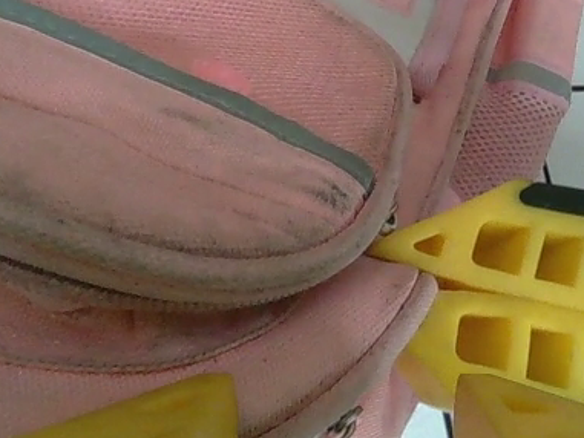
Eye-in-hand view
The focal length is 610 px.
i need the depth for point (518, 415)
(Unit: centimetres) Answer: About 7.6 centimetres.
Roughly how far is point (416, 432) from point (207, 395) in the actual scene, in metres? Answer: About 0.206 metres.
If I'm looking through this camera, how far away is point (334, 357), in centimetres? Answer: About 11.3 centimetres.
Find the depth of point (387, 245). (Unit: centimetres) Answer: About 13.1 centimetres.
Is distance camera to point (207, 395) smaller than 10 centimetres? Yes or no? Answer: Yes.
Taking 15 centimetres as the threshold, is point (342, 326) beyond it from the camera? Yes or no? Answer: No.
